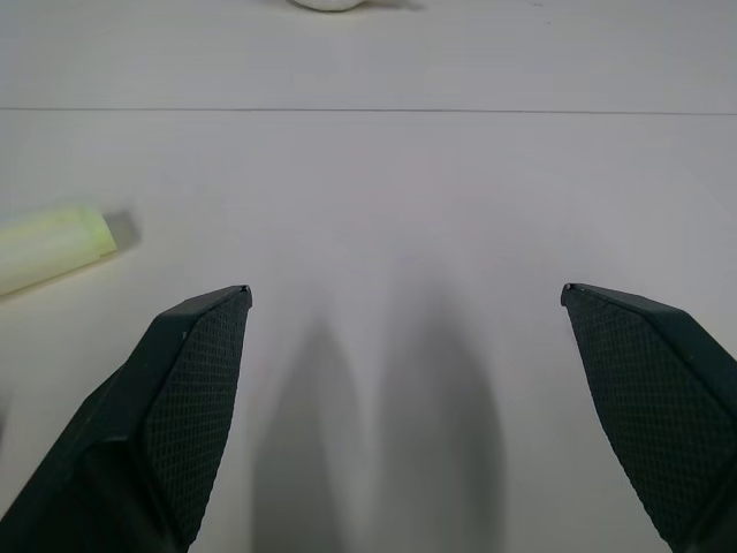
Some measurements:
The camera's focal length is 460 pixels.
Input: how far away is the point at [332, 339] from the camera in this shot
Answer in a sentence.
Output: The point at [332, 339] is at a depth of 0.140 meters.
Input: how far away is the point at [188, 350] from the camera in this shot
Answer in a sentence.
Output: The point at [188, 350] is at a depth of 0.069 meters.
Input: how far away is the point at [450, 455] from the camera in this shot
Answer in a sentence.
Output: The point at [450, 455] is at a depth of 0.115 meters.
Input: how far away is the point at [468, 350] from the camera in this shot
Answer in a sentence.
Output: The point at [468, 350] is at a depth of 0.136 meters.
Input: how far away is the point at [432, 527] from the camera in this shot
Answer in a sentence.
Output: The point at [432, 527] is at a depth of 0.103 meters.
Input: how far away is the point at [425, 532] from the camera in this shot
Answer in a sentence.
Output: The point at [425, 532] is at a depth of 0.103 meters.
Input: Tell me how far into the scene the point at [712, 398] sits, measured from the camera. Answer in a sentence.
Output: The camera sees the point at [712, 398] at a depth of 0.059 meters.
